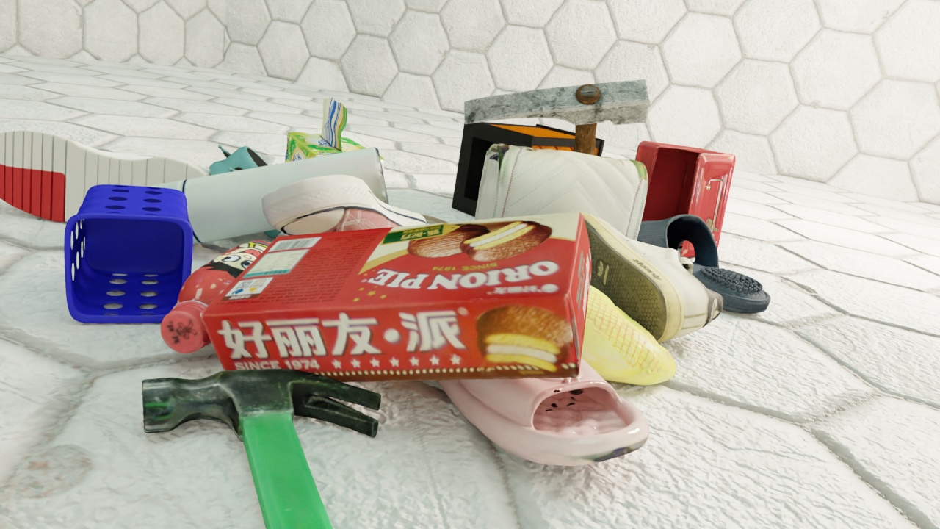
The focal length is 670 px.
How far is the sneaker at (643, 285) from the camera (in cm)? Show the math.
Edge pixels: (583, 213), (712, 321)
Actual span across the line of sight ≈ 17.9 cm
Span in the image = √((712 − 583)² + (321 − 213)²) = 168 px
Distance from the camera = focal length × actual span ÷ span in the image = 670 × 17.9 ÷ 168 = 71.4 cm
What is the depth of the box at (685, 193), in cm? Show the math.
Edge pixels: (635, 158), (732, 177)
Actual span across the line of sight ≈ 15.0 cm
Span in the image = √((732 − 635)² + (177 − 158)²) = 99 px
Distance from the camera = focal length × actual span ÷ span in the image = 670 × 15.0 ÷ 99 = 101.5 cm
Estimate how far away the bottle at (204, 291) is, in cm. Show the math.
Edge pixels: (250, 241), (182, 353)
Actual span across the line of sight ≈ 9.8 cm
Span in the image = √((250 − 182)² + (353 − 241)²) = 131 px
Distance from the camera = focal length × actual span ÷ span in the image = 670 × 9.8 ÷ 131 = 50.1 cm
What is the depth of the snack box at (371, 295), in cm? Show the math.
Edge pixels: (201, 315), (585, 307)
Actual span across the line of sight ≈ 25.5 cm
Span in the image = √((585 − 201)² + (315 − 307)²) = 384 px
Distance from the camera = focal length × actual span ÷ span in the image = 670 × 25.5 ÷ 384 = 44.5 cm
